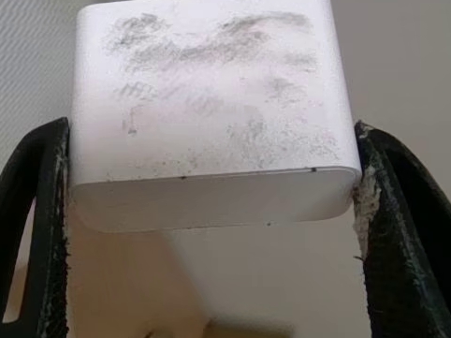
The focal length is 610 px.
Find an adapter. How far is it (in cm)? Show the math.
Position in the image: (210, 105)
Edge pixels: (71, 123), (348, 98)
Apparent size = sqrt((348 - 71)**2 + (123 - 98)**2) = 278 px
Real size ~ 5.6 cm
Distance from the camera = focal length * real size / apparent size = 610 * 5.6 / 278 = 12.3 cm
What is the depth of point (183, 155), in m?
0.119
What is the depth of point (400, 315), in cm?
9.7
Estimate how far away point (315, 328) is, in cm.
69.1
